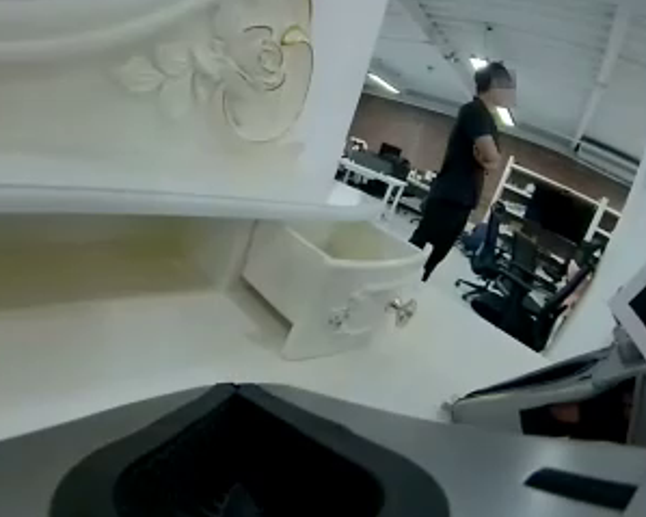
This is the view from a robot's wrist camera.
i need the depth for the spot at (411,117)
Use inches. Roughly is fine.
181 inches
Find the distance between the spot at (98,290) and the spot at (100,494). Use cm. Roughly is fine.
18 centimeters
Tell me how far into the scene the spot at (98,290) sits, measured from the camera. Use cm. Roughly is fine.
19 centimeters
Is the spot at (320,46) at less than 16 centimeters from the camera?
No
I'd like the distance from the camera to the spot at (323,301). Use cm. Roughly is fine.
20 centimeters
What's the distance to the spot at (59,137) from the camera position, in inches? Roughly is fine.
7 inches
